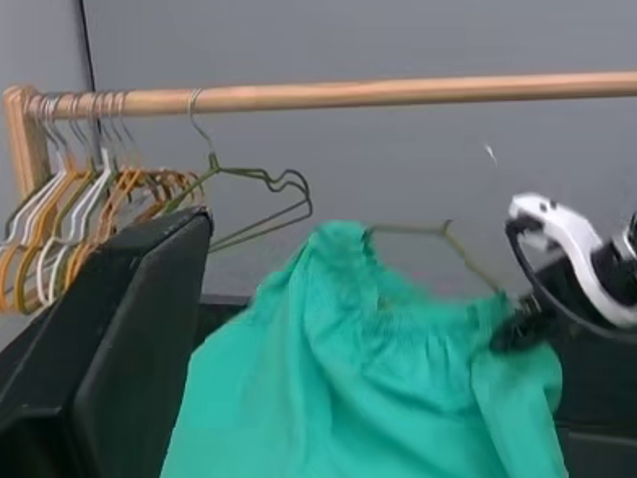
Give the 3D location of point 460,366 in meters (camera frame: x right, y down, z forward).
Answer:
(0.111, 0.100, 0.502)

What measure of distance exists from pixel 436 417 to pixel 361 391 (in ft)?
0.195

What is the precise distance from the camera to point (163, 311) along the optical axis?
0.081 m

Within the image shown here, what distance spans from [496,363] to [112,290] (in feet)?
1.395

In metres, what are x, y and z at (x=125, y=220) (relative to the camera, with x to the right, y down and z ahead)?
(-0.206, -0.021, 0.698)

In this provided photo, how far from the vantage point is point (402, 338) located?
53.0 centimetres

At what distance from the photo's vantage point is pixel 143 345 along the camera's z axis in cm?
7.5

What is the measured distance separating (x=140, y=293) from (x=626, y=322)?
396mm

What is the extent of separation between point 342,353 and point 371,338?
29 mm

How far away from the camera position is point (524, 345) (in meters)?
0.452

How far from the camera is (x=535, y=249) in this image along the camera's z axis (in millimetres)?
443

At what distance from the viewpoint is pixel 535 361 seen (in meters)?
0.452

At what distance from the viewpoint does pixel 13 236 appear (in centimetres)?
64.5

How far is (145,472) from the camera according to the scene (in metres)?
0.076

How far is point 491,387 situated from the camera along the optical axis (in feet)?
1.467

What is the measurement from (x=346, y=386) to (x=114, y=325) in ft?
1.438

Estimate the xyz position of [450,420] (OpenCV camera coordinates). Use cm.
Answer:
(9.9, 13.6, 48.3)
